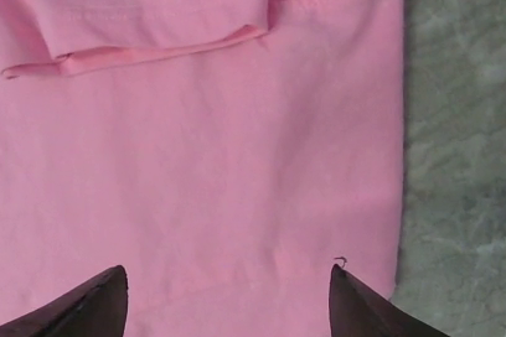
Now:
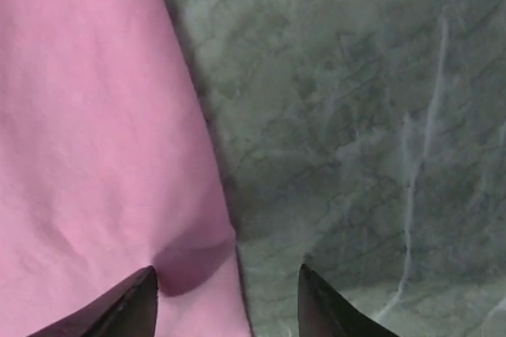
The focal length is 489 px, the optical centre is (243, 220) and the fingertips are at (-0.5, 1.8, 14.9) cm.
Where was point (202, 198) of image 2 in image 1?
[384, 255]
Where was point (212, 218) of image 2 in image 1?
[382, 272]
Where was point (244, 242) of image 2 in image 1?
[397, 296]
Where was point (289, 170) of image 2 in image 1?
[443, 252]
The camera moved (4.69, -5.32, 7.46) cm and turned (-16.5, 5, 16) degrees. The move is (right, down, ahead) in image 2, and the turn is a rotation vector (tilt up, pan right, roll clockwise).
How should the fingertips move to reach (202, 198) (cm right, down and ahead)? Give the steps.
Match in image 1: (384, 255)
Lens distortion: small
With the camera's turn undone = (384, 255) rotated by (16.5, -5, -16) degrees = (327, 80)
Disparity in x = 327 - 202 = 125 px
Pixels from centre = 327 - 243 = 84 px
Depth = (focal length * move right - pixels from centre * move ahead) / disparity = (489 * 4.69 - 84 * 7.46) / 125 = (2293.41 - 626.64) / 125 = 1666.77 / 125 = 13.3 cm
Right of the camera = (x - centre x) * depth / focal length = (202 - 243) * 13.3 / 489 = -1.1 cm
Down from the camera = (y - centre y) * depth / focal length = (198 - 220) * 13.3 / 489 = -0.6 cm
Offset = (right, down, depth) - fingertips = (-1.1, -0.6, 13.3) - (-0.5, 1.8, 14.9) = (-0.6, -2.4, -1.6) cm
Between the fingers? no
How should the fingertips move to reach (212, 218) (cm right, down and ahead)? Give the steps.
Match in image 1: (382, 272)
Lens distortion: small
With the camera's turn undone = (382, 272) rotated by (16.5, -5, -16) degrees = (329, 97)
Disparity in y = 97 - 218 = -121 px
Pixels from centre = 97 - 220 = -123 px
Depth = (focal length * move down - pixels from centre * move ahead) / disparity = (489 * (-5.32) - (-123) * 7.46) / (-121) = (-2601.48 - (-917.58)) / (-121) = -1683.9 / (-121) = 13.9 cm
Right of the camera = (x - centre x) * depth / focal length = (212 - 243) * 13.9 / 489 = -0.9 cm
Down from the camera = (y - centre y) * depth / focal length = (218 - 220) * 13.9 / 489 = -0.1 cm
Offset = (right, down, depth) - fingertips = (-0.9, -0.1, 13.9) - (-0.5, 1.8, 14.9) = (-0.4, -1.9, -1.0) cm
Between the fingers? no
